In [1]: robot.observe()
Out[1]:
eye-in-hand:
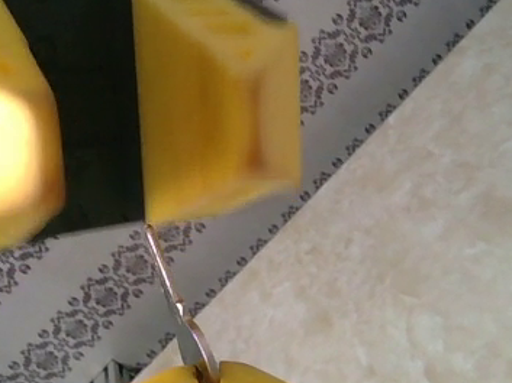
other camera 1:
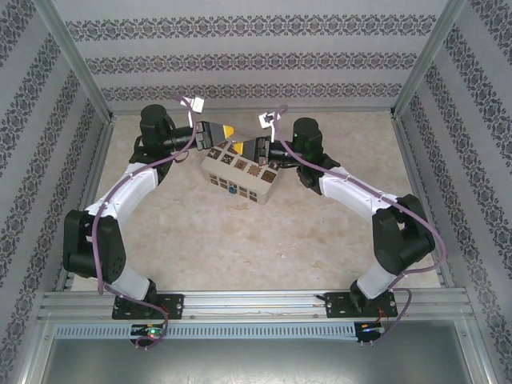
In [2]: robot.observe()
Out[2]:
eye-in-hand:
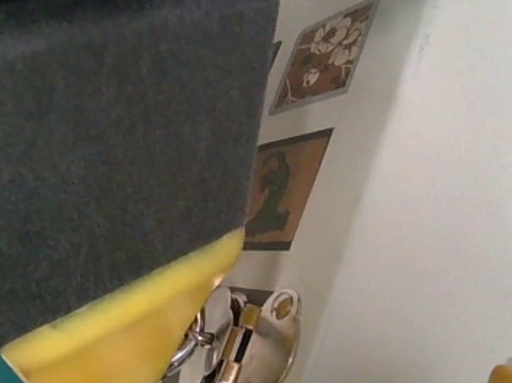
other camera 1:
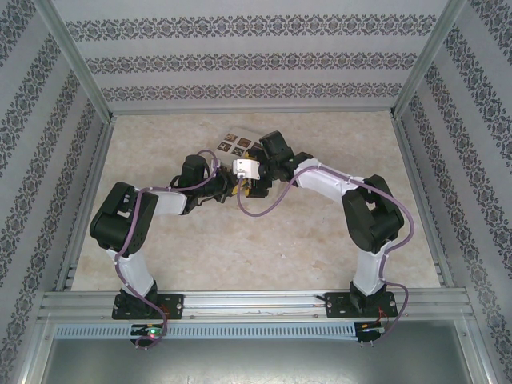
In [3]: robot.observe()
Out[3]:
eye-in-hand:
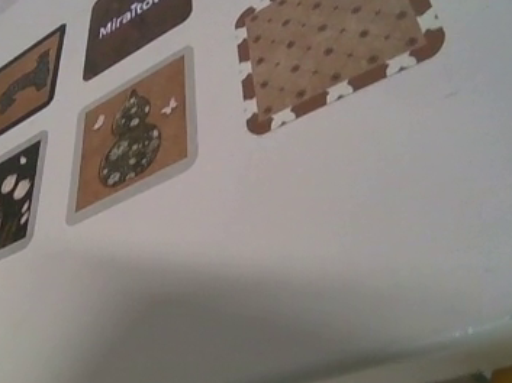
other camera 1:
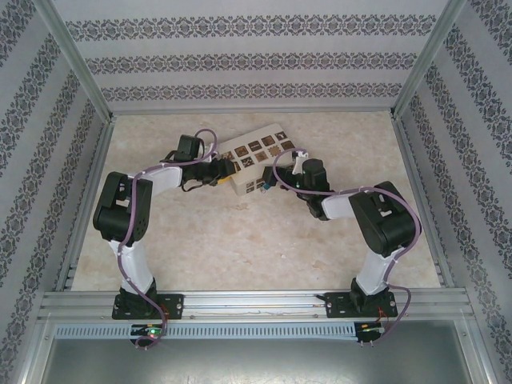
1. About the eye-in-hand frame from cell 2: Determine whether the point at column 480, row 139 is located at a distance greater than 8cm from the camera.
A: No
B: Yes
B
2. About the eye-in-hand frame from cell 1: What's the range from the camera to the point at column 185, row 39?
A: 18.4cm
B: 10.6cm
B
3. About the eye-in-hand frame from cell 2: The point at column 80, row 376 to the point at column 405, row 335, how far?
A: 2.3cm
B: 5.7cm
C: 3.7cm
B
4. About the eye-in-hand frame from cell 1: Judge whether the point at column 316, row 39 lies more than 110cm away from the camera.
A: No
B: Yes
A
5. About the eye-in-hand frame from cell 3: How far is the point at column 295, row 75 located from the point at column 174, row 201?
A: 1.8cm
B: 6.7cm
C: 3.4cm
C
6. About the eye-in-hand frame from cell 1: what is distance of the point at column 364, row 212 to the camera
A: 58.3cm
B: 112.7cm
A
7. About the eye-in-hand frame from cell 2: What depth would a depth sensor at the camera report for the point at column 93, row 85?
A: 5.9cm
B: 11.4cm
A
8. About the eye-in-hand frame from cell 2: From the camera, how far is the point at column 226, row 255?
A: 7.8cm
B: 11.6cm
A
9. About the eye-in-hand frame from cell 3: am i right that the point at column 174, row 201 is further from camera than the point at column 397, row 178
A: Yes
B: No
A
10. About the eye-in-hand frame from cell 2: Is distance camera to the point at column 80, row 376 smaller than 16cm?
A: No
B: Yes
B
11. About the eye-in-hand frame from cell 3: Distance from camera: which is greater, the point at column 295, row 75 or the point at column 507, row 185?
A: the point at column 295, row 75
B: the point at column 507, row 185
A
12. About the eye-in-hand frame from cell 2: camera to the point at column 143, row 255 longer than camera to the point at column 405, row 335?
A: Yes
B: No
B
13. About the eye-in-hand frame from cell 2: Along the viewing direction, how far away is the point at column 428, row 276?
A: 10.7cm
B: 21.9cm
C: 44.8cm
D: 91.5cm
A
